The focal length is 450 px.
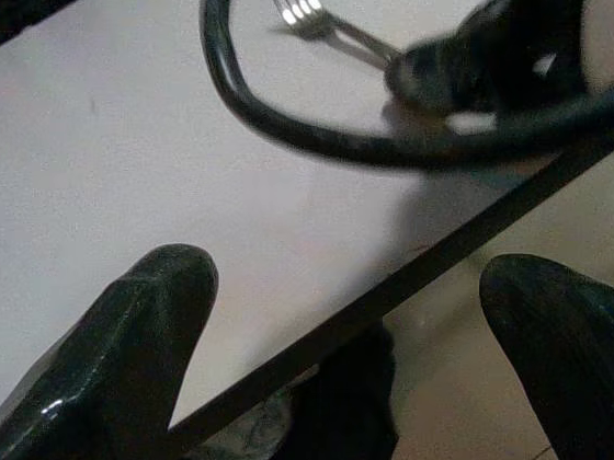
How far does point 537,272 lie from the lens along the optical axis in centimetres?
8.5

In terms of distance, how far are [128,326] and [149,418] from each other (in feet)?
0.06

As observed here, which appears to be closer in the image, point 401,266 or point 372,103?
point 401,266

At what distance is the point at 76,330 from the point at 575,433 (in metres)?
0.08

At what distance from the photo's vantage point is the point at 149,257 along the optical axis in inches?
3.37

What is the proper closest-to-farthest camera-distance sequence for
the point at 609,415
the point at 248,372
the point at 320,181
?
the point at 609,415
the point at 248,372
the point at 320,181

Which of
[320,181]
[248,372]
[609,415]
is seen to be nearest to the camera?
[609,415]

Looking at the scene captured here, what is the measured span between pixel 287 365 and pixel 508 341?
0.244ft

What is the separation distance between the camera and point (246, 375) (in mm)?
140

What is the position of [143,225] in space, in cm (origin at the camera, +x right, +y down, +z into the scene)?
(-7.2, -0.2, 19.8)

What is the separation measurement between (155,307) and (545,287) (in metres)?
0.07

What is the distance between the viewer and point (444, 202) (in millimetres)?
154

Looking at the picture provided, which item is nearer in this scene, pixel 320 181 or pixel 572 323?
pixel 572 323

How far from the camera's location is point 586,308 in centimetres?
6.9

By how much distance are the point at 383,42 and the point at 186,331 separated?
7.67 inches

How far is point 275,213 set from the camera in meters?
0.17

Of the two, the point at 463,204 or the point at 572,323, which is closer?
the point at 572,323

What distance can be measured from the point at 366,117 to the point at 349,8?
10.6cm

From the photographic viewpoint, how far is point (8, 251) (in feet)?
0.74

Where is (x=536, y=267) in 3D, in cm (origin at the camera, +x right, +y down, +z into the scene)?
(4.5, 0.7, 8.7)

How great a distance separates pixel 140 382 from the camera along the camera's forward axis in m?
0.07

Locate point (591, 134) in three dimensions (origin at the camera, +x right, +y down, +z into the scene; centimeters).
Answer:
(4.6, -1.5, 7.0)

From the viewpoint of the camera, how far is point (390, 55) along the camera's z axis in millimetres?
221
